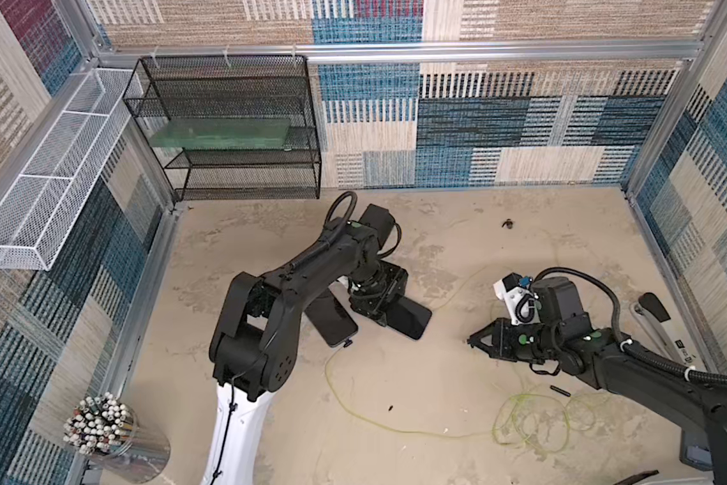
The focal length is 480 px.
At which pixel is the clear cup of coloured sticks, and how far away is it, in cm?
(103, 427), 68.4 cm
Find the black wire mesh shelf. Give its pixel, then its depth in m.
(230, 127), 1.078 m
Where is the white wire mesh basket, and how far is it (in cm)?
(34, 215), 73.1 cm
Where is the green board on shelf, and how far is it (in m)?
(166, 133), 1.048 m
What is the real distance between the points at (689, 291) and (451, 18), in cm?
76.9
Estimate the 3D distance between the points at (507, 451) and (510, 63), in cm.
75.8
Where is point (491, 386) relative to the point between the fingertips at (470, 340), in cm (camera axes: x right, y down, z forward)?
4.6, 9.4, 3.1
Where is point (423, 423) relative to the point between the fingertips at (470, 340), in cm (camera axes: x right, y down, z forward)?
-8.8, 14.5, -1.7
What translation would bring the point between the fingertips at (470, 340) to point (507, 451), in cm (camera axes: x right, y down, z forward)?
5.7, 18.4, -4.3
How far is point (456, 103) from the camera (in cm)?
109.2
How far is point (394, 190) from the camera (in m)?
1.272
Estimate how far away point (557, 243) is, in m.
1.127
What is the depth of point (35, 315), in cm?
79.3
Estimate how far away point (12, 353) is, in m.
0.746
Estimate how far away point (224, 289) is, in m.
1.054
